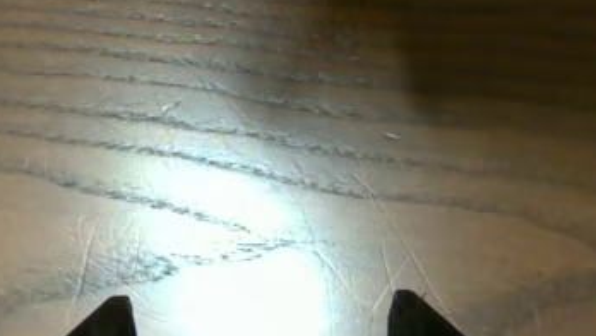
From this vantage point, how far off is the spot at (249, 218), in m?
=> 0.144m
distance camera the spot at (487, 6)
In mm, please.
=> 122mm
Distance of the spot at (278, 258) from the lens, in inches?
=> 5.8in
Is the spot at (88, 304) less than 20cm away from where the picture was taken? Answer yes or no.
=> yes
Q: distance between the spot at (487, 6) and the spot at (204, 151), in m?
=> 0.073m
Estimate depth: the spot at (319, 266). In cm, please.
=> 14.7cm
